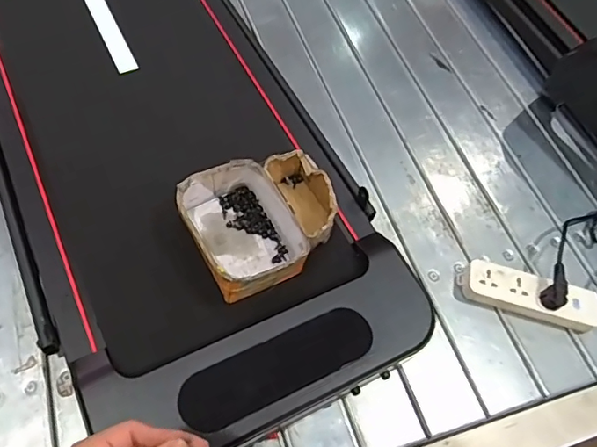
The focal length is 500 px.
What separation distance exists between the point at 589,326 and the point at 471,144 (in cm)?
41.2

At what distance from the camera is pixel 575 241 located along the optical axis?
1.002 metres

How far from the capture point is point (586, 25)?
4.477ft

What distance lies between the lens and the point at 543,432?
0.798 m

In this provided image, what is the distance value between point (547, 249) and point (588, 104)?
0.346 m

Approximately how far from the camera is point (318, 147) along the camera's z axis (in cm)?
90.7

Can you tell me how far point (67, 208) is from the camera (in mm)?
775

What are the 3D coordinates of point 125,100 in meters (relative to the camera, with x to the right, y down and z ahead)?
(-0.333, -0.235, 0.924)

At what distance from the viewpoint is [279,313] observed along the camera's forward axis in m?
0.706

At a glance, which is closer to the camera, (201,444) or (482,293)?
(201,444)

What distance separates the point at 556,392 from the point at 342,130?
0.589 meters

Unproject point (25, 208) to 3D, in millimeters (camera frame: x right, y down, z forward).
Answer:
(-435, -24, 760)

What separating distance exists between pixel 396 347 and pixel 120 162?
1.795 ft

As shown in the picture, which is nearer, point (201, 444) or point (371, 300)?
point (201, 444)

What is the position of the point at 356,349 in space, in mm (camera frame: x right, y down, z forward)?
(76, 172, 692)

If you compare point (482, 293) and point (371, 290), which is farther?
point (482, 293)

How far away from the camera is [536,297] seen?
0.865 meters

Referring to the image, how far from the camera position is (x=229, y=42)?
102.1 centimetres

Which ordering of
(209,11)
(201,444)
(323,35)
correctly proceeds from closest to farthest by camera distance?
(201,444)
(209,11)
(323,35)

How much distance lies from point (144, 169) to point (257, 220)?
230 millimetres

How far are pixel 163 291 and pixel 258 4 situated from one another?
0.835 metres

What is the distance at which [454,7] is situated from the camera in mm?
1357

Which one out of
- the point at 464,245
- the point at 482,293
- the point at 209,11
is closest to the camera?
the point at 482,293
